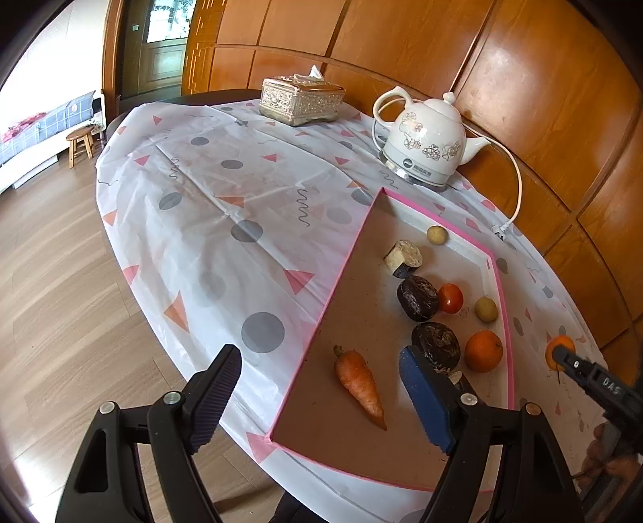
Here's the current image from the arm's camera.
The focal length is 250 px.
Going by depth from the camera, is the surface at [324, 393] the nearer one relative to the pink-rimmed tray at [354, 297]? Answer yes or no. Yes.
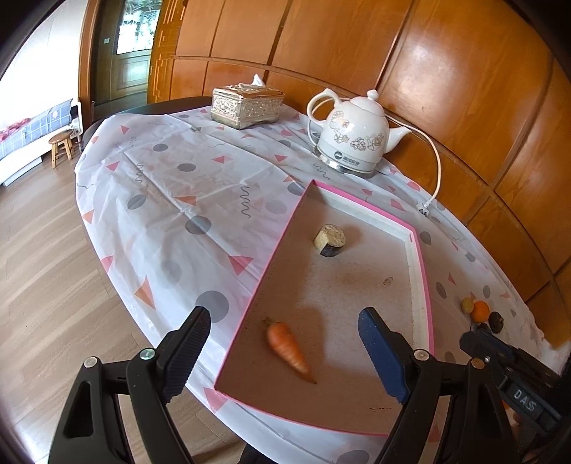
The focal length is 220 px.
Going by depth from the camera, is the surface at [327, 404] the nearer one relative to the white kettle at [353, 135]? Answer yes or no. Yes.
